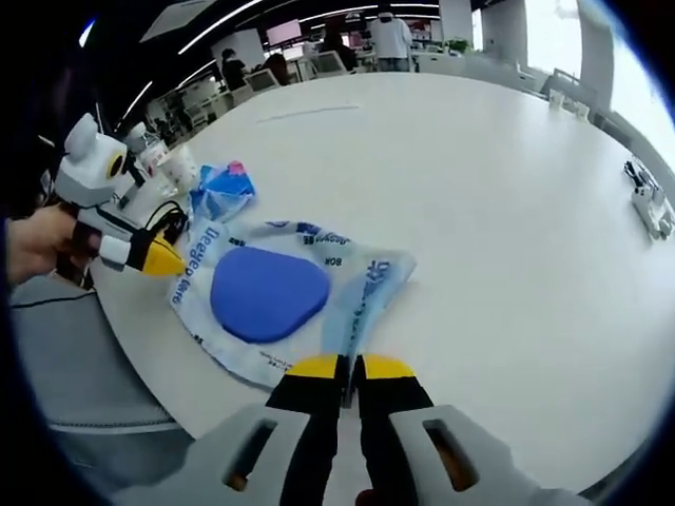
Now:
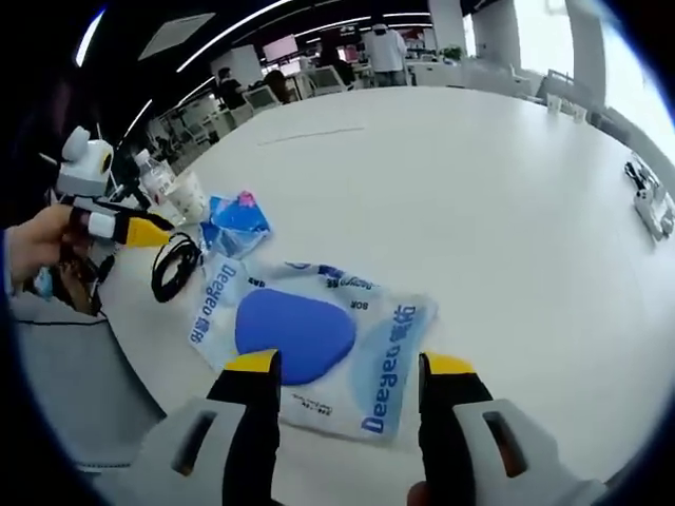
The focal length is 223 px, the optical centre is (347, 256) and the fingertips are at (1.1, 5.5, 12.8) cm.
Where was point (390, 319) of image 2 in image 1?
[363, 276]
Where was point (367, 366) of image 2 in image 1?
[338, 324]
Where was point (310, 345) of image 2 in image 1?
[281, 301]
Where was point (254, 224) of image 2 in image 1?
[241, 189]
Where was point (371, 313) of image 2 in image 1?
[345, 269]
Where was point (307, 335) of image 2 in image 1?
[279, 291]
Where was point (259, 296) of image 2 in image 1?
[237, 255]
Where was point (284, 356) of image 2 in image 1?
[254, 315]
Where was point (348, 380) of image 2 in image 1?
[319, 338]
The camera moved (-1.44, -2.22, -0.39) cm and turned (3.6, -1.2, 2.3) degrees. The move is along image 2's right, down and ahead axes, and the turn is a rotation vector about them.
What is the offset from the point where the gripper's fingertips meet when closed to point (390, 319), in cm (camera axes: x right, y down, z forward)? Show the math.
In image 1: (363, 276)
Lens distortion: too large to triangulate
Depth ≈ 14.8 cm
Right of the camera ≈ 3.0 cm
Down from the camera ≈ 4.4 cm
Offset = (right, down, depth) - fingertips = (3.0, 4.4, 14.8) - (1.1, 5.5, 12.8) = (1.9, -1.1, 2.0) cm
Between the fingers? no
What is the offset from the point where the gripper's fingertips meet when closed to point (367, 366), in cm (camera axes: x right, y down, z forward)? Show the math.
In image 1: (338, 324)
Lens distortion: too large to triangulate
Depth ≈ 13.3 cm
Right of the camera ≈ 1.3 cm
Down from the camera ≈ 7.2 cm
Offset = (right, down, depth) - fingertips = (1.3, 7.2, 13.3) - (1.1, 5.5, 12.8) = (0.2, 1.7, 0.5) cm
Between the fingers? maybe
